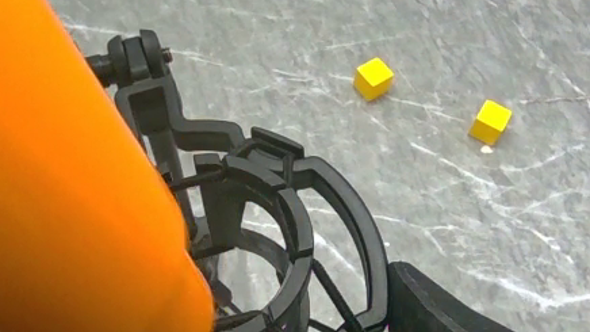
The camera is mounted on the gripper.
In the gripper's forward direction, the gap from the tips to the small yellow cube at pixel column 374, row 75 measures 36 centimetres.
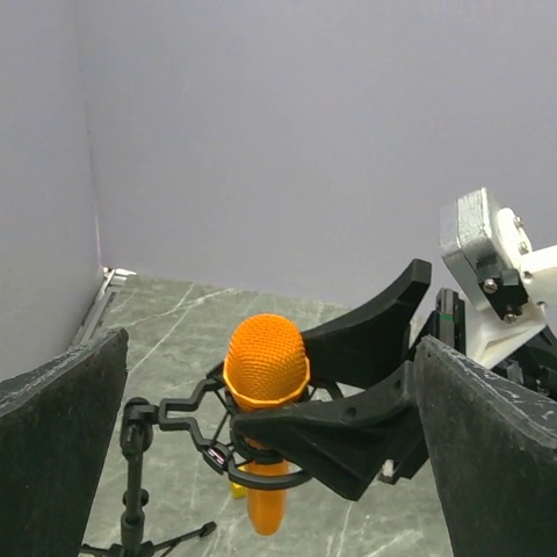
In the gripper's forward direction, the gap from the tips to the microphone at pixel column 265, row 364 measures 6 centimetres.
